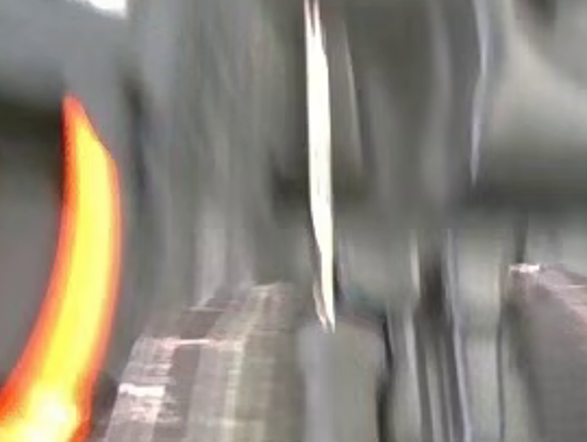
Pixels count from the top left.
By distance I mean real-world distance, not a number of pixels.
The distance from pixel column 72, row 410 to pixel column 575, row 190 is 12.9 cm.
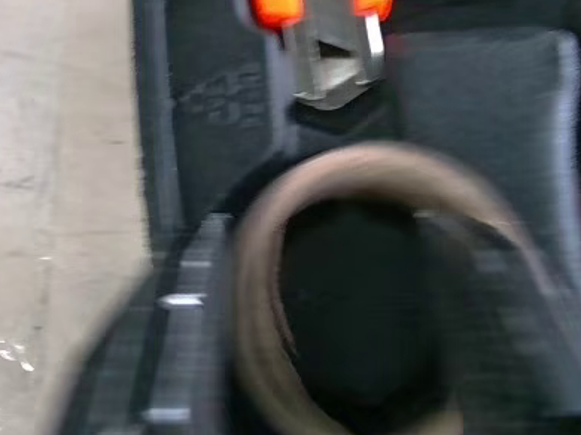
The distance from pixel column 239, row 131 to pixel column 259, row 422 is 5.1 cm.
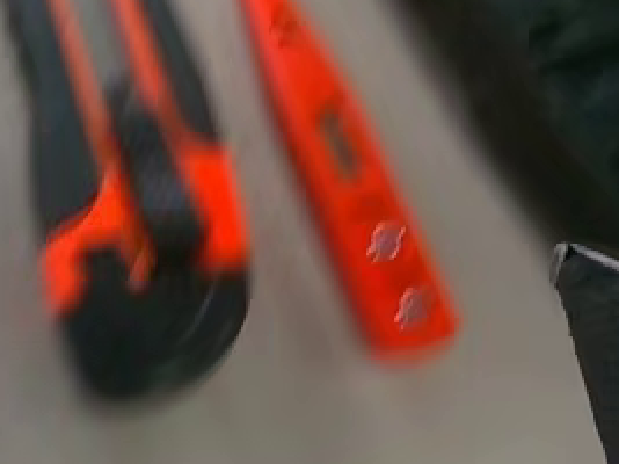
The distance from pixel column 96, row 158 to pixel column 416, row 133 is 6.5 cm.
